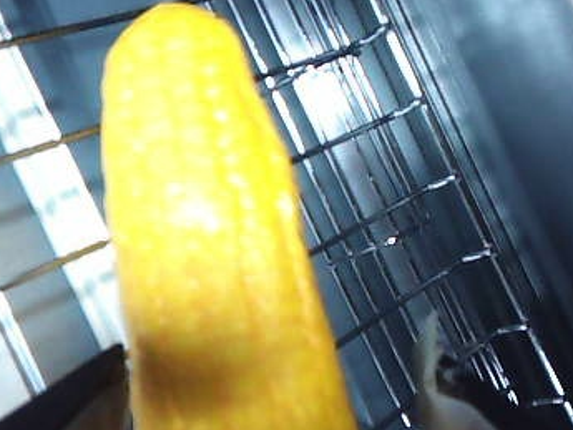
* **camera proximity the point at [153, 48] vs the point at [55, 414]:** the point at [55, 414]
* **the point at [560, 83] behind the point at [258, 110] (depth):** 14.5 centimetres
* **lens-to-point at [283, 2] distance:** 27.5 centimetres
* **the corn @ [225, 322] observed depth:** 12.3 centimetres
